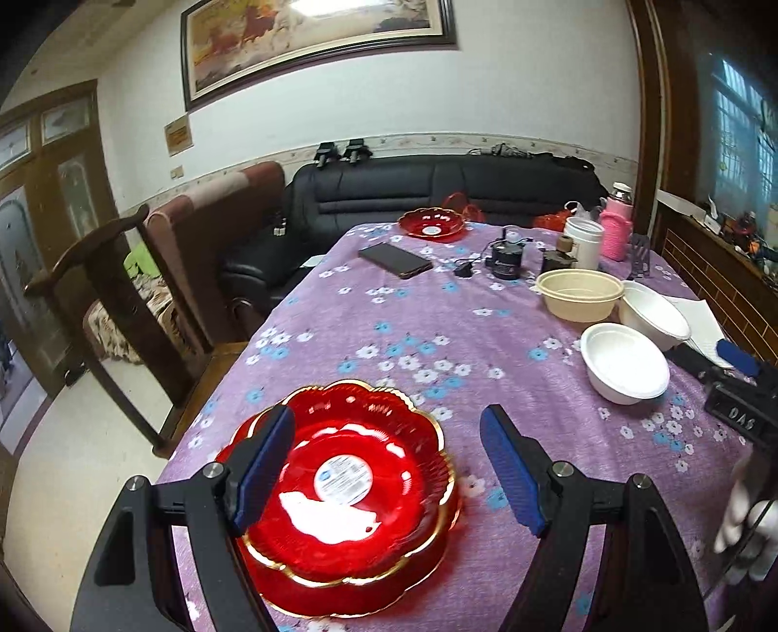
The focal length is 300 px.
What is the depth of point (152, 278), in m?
1.659
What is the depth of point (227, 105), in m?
1.395
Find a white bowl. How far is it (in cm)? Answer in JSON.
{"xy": [627, 369], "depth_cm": 28.9}
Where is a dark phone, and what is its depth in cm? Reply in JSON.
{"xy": [390, 257], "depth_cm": 58.9}
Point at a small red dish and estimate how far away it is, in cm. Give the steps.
Pixel: (422, 222)
Endpoints: (398, 224), (465, 224)
Size in pixels = 465 - 398 = 67 px
Physical size ~ 16.5 cm
Depth = focal length * physical size / size in pixels = 300 * 16.5 / 67 = 73.9 cm
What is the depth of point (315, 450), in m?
0.220
